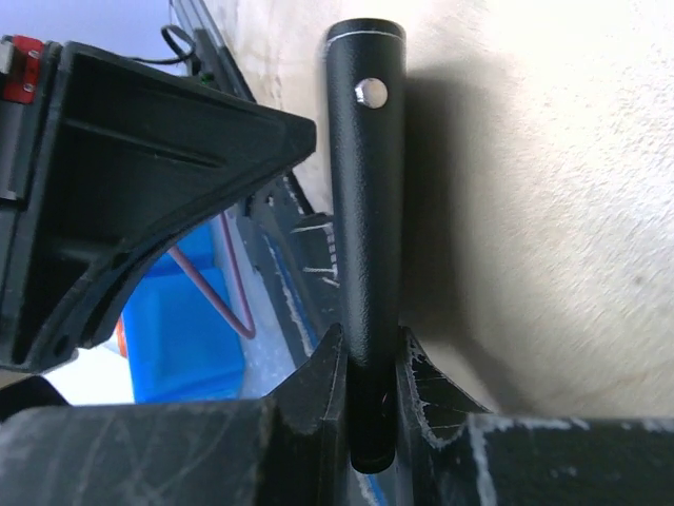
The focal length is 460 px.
Q: Quick check: how far is the spot at pixel [125, 142] from the spot at pixel [611, 62]? (in cm) Format: JSON
A: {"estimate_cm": 13.9}
Q: What's the depth to the spot at pixel [442, 267]? (in cm) Format: JSON
A: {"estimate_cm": 14.5}
Q: Based on this photo, what's the distance between the spot at pixel [554, 332] and the spot at pixel [359, 54]? (in cm) Format: JSON
A: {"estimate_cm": 7.8}
Q: Which is further off, the spot at pixel [359, 54] or the spot at pixel [147, 69]? Format: JSON
A: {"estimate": "spot at pixel [147, 69]"}
Q: I want to know how far the spot at pixel [147, 69] is from the spot at pixel [282, 271]. (in cm) Format: JSON
A: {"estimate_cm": 17.5}
Q: Does the spot at pixel [554, 332] or the spot at pixel [611, 62] sit farther from the camera? Format: JSON
A: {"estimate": "spot at pixel [554, 332]"}
Q: Distance from camera: which is greater, the spot at pixel [282, 271] or the spot at pixel [125, 142]? Format: JSON
A: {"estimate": "spot at pixel [282, 271]"}
